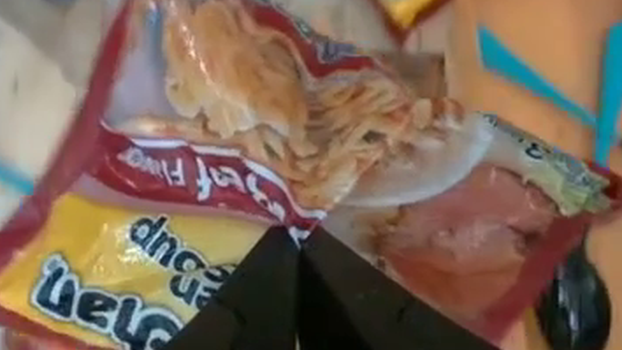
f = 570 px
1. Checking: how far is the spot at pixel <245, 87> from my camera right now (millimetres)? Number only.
126
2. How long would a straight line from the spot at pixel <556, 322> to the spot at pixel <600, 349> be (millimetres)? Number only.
23
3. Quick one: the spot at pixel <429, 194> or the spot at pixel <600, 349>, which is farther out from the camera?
spot at pixel <600, 349>
